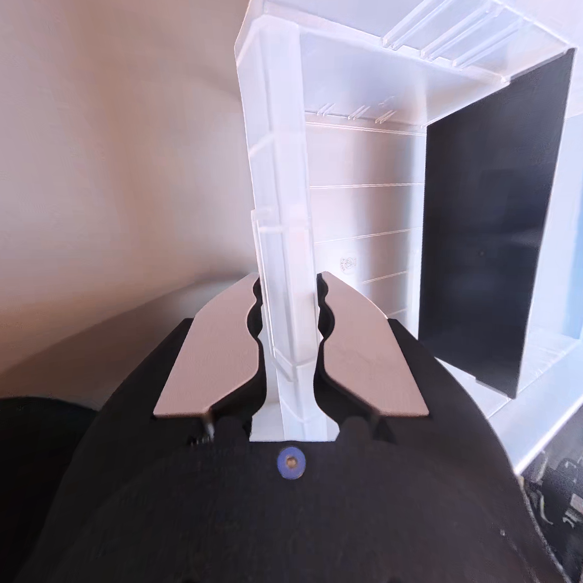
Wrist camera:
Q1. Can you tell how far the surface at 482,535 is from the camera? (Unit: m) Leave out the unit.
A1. 0.04

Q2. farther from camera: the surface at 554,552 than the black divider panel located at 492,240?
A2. yep

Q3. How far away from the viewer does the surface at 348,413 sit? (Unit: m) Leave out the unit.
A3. 0.07

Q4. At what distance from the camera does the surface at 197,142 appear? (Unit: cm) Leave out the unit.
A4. 12

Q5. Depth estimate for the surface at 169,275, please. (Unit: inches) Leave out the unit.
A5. 5

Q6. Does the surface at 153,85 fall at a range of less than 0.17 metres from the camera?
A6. yep

